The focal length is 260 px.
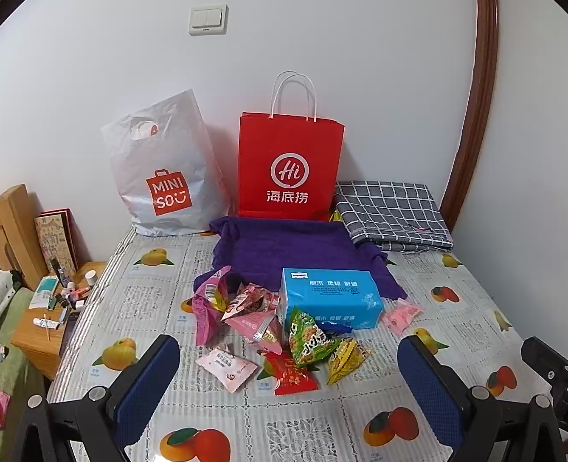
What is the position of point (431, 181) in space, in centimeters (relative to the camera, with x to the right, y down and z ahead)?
(49.3, -18.1, 77.2)

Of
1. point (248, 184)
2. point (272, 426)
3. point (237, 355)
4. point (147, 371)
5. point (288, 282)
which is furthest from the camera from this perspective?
point (248, 184)

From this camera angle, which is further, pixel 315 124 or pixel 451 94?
pixel 451 94

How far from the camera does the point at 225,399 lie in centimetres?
27.2

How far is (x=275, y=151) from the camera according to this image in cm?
55.5

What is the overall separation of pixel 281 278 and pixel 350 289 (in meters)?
0.120

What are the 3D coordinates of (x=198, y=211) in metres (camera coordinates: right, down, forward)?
(-0.191, -0.047, 0.568)

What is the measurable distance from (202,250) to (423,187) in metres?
0.687

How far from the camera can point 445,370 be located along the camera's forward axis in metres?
0.069

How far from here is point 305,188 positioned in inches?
23.94

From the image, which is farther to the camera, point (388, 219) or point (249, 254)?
point (388, 219)

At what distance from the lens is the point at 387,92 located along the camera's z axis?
0.613 m

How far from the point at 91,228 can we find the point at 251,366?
73.3cm

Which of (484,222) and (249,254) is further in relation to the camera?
(484,222)

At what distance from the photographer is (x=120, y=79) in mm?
500

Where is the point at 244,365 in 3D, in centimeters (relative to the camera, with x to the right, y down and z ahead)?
(-5.3, 17.4, 30.6)

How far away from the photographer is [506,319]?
0.422 metres

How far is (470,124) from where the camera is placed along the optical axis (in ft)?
2.082

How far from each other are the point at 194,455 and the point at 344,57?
32.45 inches

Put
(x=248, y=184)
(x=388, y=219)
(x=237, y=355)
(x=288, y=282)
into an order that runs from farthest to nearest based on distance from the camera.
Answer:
(x=388, y=219) > (x=248, y=184) > (x=288, y=282) > (x=237, y=355)

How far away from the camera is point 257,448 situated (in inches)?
8.64

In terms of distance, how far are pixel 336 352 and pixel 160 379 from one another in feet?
0.922

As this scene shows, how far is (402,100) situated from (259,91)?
0.396m
